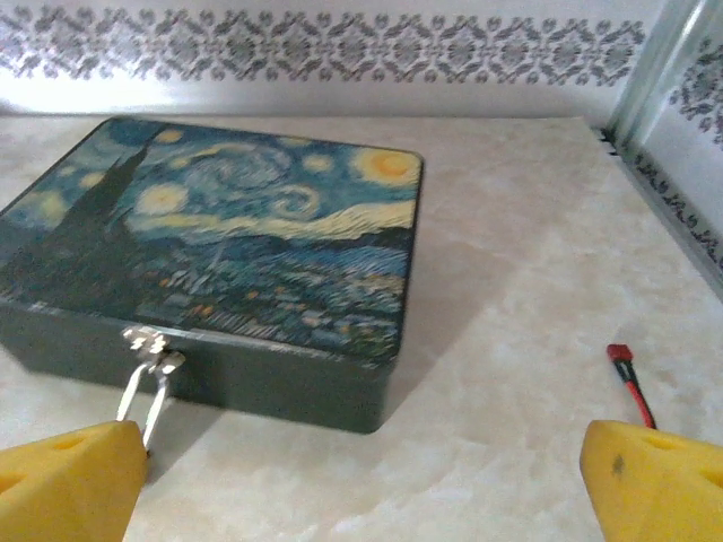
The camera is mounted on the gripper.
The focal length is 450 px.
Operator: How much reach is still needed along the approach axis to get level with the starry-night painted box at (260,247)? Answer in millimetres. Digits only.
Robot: 160
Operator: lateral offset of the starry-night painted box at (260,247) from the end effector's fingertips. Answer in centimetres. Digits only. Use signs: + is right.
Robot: -5.6
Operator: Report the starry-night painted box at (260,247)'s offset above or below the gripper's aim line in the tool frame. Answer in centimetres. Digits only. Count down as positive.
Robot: 2.1
